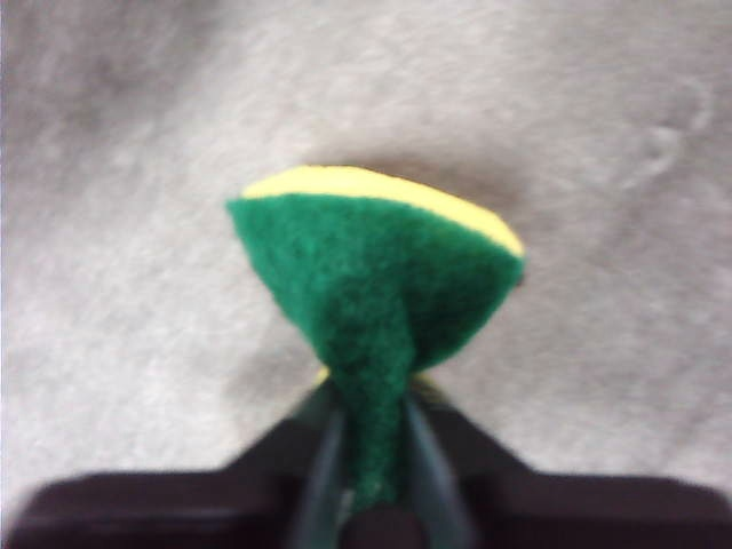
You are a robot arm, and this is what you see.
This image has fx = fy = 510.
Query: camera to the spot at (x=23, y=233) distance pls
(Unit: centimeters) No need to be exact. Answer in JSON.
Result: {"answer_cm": 14}
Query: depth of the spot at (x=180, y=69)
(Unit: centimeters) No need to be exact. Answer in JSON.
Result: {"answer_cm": 13}
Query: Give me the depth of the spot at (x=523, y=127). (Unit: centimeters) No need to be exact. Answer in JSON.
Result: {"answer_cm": 12}
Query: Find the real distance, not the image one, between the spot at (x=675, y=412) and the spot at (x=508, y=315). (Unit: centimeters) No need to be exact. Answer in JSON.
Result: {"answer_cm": 5}
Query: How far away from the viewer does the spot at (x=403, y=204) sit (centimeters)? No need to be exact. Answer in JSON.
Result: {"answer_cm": 11}
